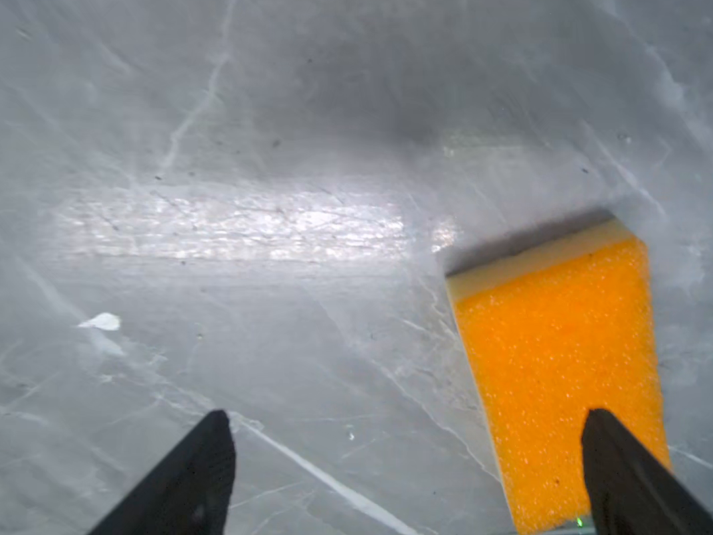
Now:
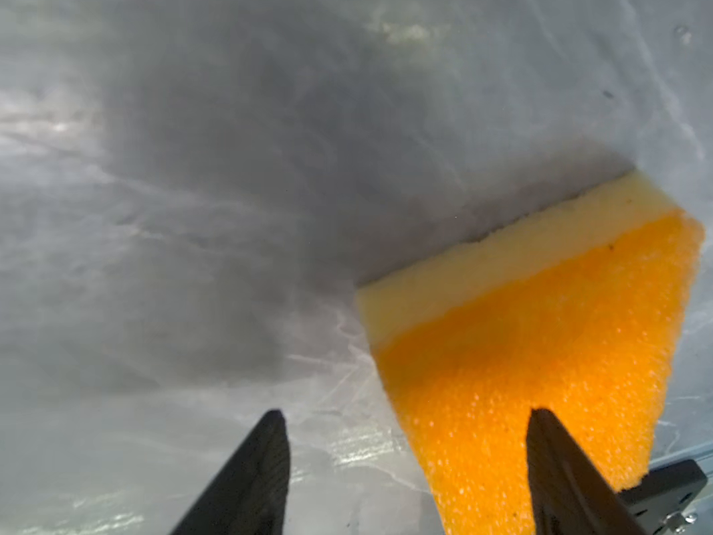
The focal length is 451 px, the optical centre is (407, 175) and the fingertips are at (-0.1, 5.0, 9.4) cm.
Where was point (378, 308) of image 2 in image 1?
[457, 287]
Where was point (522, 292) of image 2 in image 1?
[537, 277]
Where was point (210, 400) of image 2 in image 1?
[360, 345]
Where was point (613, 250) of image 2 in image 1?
[591, 256]
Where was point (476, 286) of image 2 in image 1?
[511, 274]
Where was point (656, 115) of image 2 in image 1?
[620, 184]
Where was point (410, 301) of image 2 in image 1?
[474, 282]
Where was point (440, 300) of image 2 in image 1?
[491, 281]
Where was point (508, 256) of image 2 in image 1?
[531, 261]
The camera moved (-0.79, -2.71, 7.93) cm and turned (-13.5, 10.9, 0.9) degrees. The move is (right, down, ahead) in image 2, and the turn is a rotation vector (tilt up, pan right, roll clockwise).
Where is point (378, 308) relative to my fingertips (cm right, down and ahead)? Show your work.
Same point in image 1: (457, 287)
Lens distortion: small
With the camera's turn undone = (457, 287) rotated by (13.5, -10.9, -0.9) degrees = (371, 178)
Disparity in y = 178 - 308 = -130 px
Pixels from centre = 178 - 175 = 3 px
Depth = (focal length * move down - pixels from centre * move ahead) / disparity = (451 * (-2.71) - 3 * 7.93) / (-130) = (-1222.21 - 23.79) / (-130) = -1246 / (-130) = 9.6 cm
Right of the camera: about -0.6 cm
Down from the camera: about 2.6 cm
Offset = (right, down, depth) - fingertips = (-0.6, 2.6, 9.6) - (-0.1, 5.0, 9.4) = (-0.5, -2.4, 0.2) cm
Would the fingertips close on that exact spot? no
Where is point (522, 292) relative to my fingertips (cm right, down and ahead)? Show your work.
Same point in image 1: (537, 277)
Lens distortion: small
With the camera's turn undone = (537, 277) rotated by (13.5, -10.9, -0.9) degrees = (446, 166)
Disparity in y = 166 - 292 = -126 px
Pixels from centre = 166 - 175 = -9 px
Depth = (focal length * move down - pixels from centre * move ahead) / disparity = (451 * (-2.71) - (-9) * 7.93) / (-126) = (-1222.21 - (-71.37)) / (-126) = -1150.84 / (-126) = 9.1 cm
Right of the camera: about 2.3 cm
Down from the camera: about 2.2 cm
Offset = (right, down, depth) - fingertips = (2.3, 2.2, 9.1) - (-0.1, 5.0, 9.4) = (2.4, -2.8, -0.3) cm
Would the fingertips close on that exact spot? no
